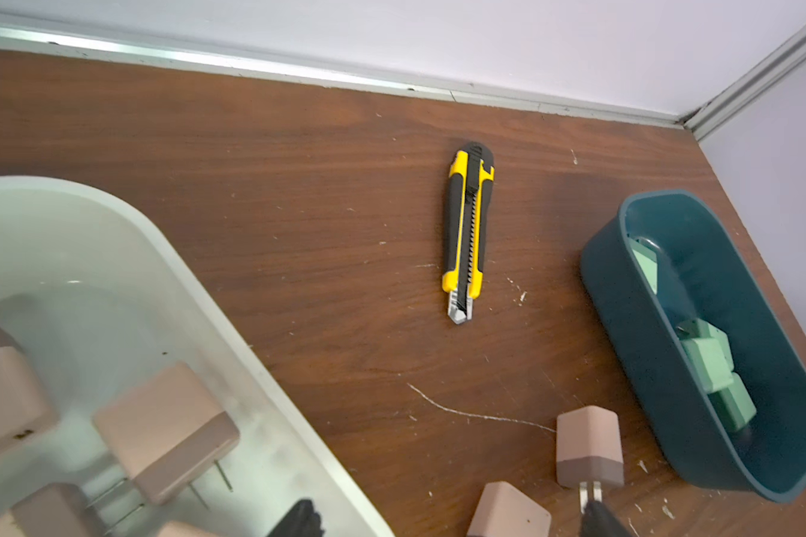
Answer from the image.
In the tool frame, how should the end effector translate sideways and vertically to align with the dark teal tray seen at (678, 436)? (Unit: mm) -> It's 183 mm to the right and 156 mm down in the gripper's frame.
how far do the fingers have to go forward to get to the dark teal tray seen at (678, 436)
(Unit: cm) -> Around 16.8 cm forward.
